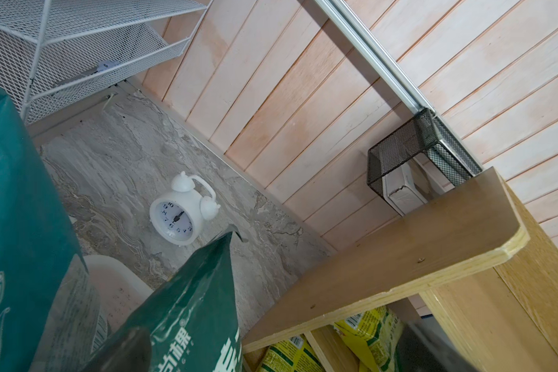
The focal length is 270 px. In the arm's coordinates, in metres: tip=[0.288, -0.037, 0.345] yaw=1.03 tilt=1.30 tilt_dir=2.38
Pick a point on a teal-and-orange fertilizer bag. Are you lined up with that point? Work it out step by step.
Teal-and-orange fertilizer bag: pixel (6, 327)
Where the gripper would land if lowered vertically: (188, 370)
Gap right in the picture: about -0.081 m
Gap up in the picture: about 0.009 m
Picture right, in the arm's axes = (cos(yaw), sin(yaw)) = (cos(1.03), sin(1.03)) = (0.515, 0.857)
Picture up, in the arm's axes = (-sin(yaw), cos(yaw)) = (-0.857, 0.515)
Move = gap right * picture right + gap up * picture up = -0.081 * (0.515, 0.857) + 0.009 * (-0.857, 0.515) = (-0.049, -0.065) m
Goal = tip + move = (0.288, -0.037) + (-0.049, -0.065) = (0.239, -0.102) m
Distance to move = sqrt((-0.049)^2 + (-0.065)^2) = 0.081 m
Lined up (within 0.02 m)? 0.081 >= 0.02, so no
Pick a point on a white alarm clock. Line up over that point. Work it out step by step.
White alarm clock: pixel (180, 210)
Where the gripper would land if lowered vertically: (188, 370)
Gap right in the picture: about 0.020 m, ignoring height (the point only appears left of the landing spot because of the viewpoint)
Gap up in the picture: about 0.228 m
Picture right, in the arm's axes = (cos(yaw), sin(yaw)) = (cos(1.03), sin(1.03)) = (0.515, 0.857)
Picture up, in the arm's axes = (-sin(yaw), cos(yaw)) = (-0.857, 0.515)
Move = gap right * picture right + gap up * picture up = 0.020 * (0.515, 0.857) + 0.228 * (-0.857, 0.515) = (-0.185, 0.135) m
Goal = tip + move = (0.288, -0.037) + (-0.185, 0.135) = (0.103, 0.098) m
Distance to move = sqrt((-0.185)^2 + 0.135^2) = 0.229 m
Lined up before moving (within 0.02 m)? 0.229 >= 0.02, so no
